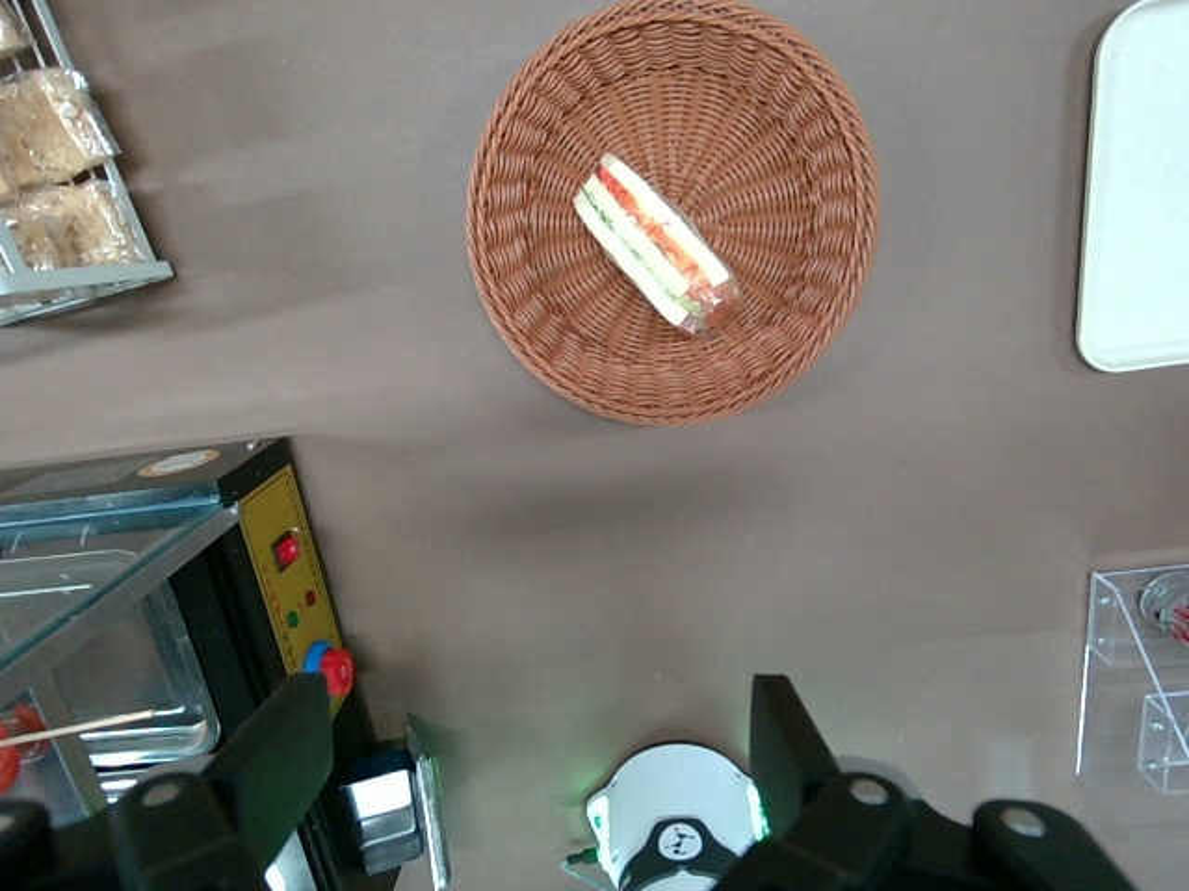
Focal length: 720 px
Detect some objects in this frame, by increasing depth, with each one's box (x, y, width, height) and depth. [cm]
1. gray metal rack: [0, 0, 173, 325]; 44.5 cm
2. packaged bread: [574, 154, 167, 182]; 48.8 cm
3. packaged bread: [0, 67, 117, 120]; 52.0 cm
4. brown wicker basket: [466, 0, 413, 423]; 52.5 cm
5. packaged bread: [6, 180, 139, 89]; 54.3 cm
6. white tray: [1078, 0, 111, 371]; 56.4 cm
7. clear acrylic holder: [1079, 566, 110, 228]; 67.6 cm

